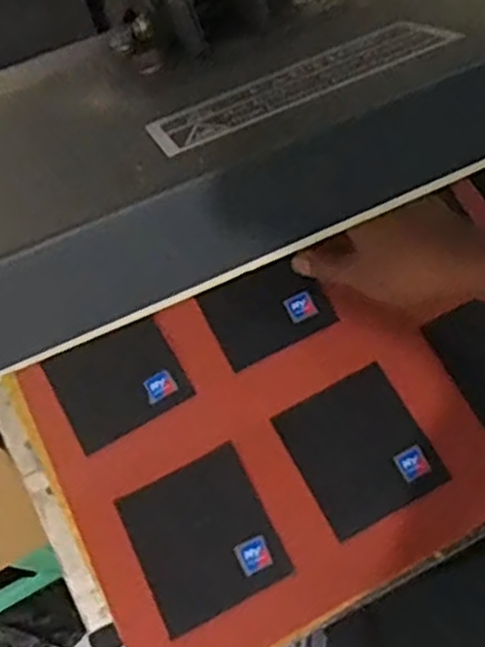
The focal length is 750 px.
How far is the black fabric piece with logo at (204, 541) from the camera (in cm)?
50.8
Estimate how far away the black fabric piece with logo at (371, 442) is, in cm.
53.0
